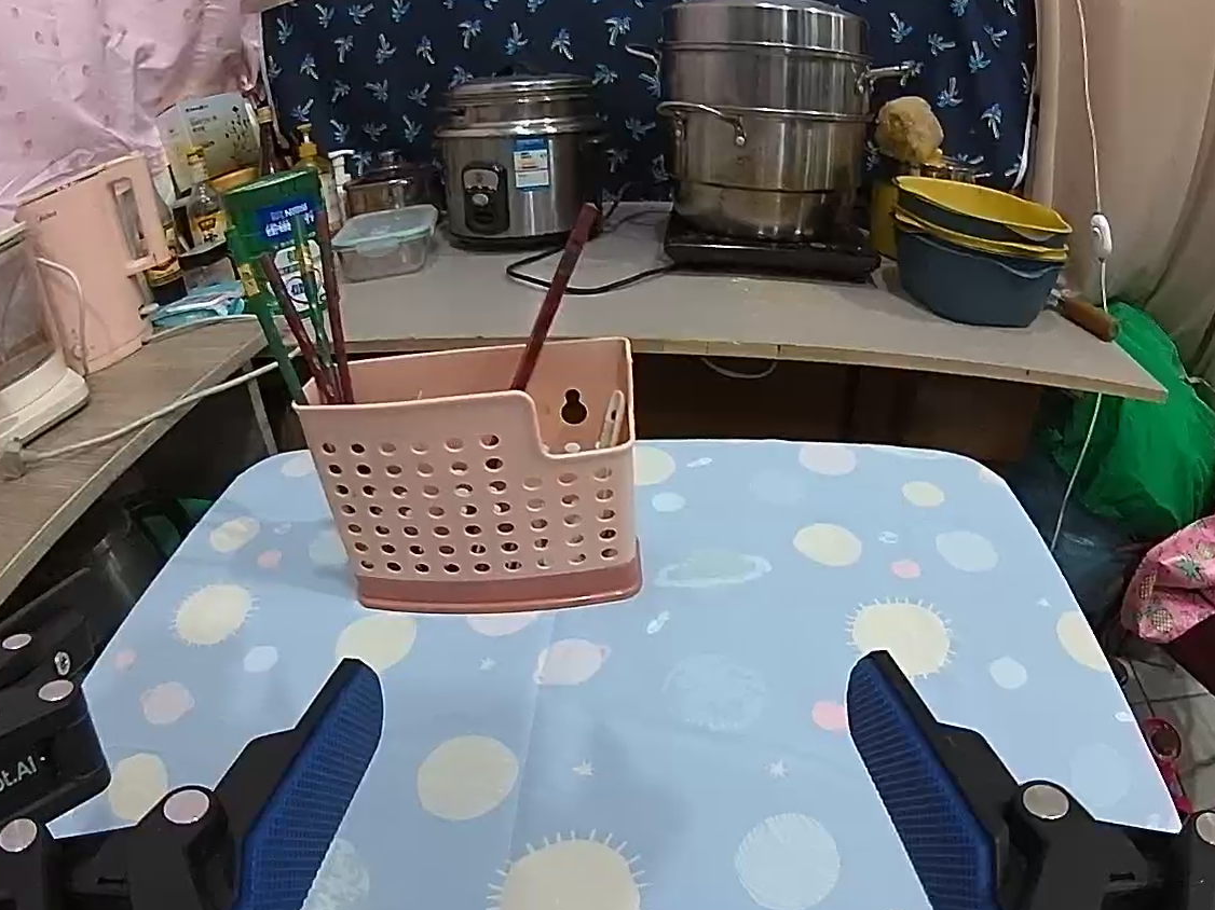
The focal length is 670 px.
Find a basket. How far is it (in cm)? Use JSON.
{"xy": [459, 494], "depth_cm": 35.8}
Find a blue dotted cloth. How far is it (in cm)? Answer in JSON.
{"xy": [614, 908], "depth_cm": 24.8}
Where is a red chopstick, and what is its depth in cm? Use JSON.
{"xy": [572, 246], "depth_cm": 33.2}
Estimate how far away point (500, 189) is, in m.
0.86
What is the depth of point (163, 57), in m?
0.76
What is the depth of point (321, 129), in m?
1.11
